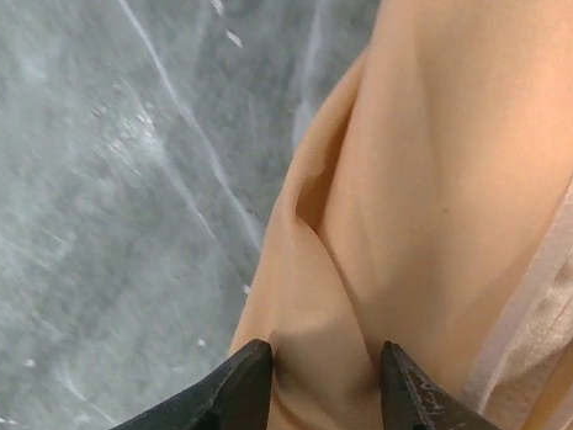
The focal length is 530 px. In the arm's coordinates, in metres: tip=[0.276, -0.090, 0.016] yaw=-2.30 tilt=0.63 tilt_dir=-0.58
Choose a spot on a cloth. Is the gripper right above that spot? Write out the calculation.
Cloth: pixel (556, 131)
Spot straight below the gripper: (324, 350)
Offset right in the picture ≈ 0.057 m
Offset up in the picture ≈ 0.059 m
Picture right, in the arm's axes = (cos(yaw), sin(yaw)) = (cos(-2.30), sin(-2.30)) = (-0.666, -0.746)
Picture up, in the arm's axes = (-sin(yaw), cos(yaw)) = (0.746, -0.666)
Move = offset right × picture right + offset up × picture up = 0.057 × (-0.666, -0.746) + 0.059 × (0.746, -0.666) = (0.006, -0.082) m
Goal = tip + move = (0.276, -0.090) + (0.006, -0.082) = (0.282, -0.172) m
Length of the move = √(0.006² + (-0.082)²) = 0.082 m
Lined up (within 0.02 m)? 0.082 ≥ 0.02, so no
